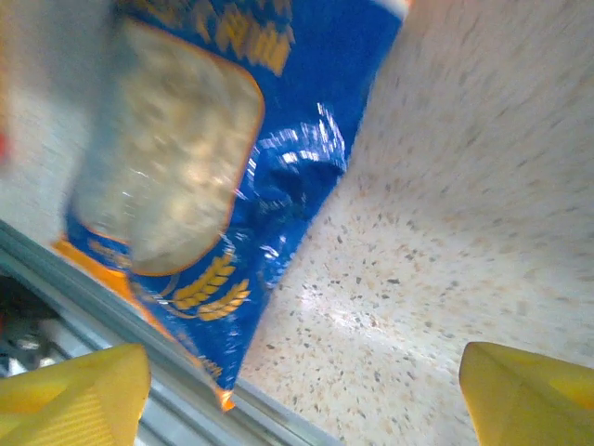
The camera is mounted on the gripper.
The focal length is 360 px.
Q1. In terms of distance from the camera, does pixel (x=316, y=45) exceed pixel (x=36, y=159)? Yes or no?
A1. no

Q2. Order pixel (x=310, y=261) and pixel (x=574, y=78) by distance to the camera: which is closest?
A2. pixel (x=574, y=78)

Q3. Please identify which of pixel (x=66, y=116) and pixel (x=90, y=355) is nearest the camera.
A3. pixel (x=90, y=355)

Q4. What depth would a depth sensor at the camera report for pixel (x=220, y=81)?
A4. 159 millimetres

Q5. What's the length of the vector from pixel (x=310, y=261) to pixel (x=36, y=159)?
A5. 278 millimetres

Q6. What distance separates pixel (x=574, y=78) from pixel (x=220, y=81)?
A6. 141 millimetres

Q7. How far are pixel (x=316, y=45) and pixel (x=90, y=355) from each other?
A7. 127 millimetres

